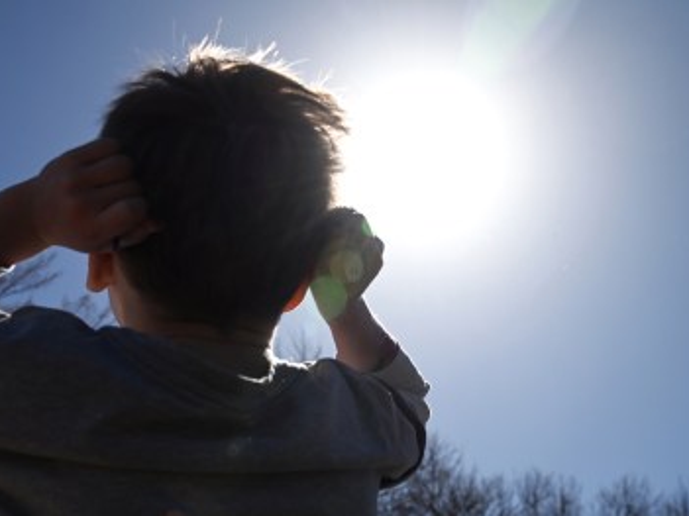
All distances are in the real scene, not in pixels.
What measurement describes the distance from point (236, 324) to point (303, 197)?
0.22 m

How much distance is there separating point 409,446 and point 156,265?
1.65ft

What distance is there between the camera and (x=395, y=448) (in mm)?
1306

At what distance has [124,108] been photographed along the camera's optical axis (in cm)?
125

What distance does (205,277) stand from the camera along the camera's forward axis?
3.82 ft

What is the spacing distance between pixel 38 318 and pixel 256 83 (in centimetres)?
50

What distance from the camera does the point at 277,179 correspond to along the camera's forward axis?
4.04 feet

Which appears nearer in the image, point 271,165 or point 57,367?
point 57,367

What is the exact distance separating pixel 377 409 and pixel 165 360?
0.40 metres

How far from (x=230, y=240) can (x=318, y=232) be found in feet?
0.56

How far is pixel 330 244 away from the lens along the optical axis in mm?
1320

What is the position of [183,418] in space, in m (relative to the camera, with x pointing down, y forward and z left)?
(0.20, 1.05, 0.20)

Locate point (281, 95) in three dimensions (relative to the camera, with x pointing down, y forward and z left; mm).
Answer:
(-254, 1316, 98)

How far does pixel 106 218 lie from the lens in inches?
42.2

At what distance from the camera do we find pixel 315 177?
1289 mm

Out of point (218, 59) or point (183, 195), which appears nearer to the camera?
point (183, 195)

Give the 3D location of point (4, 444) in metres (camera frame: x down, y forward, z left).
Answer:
(0.23, 0.98, 0.41)

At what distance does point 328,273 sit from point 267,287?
0.17 m

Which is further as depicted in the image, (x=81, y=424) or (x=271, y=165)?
(x=271, y=165)

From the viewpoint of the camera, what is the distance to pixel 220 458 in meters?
1.07

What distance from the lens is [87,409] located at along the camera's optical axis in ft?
3.28
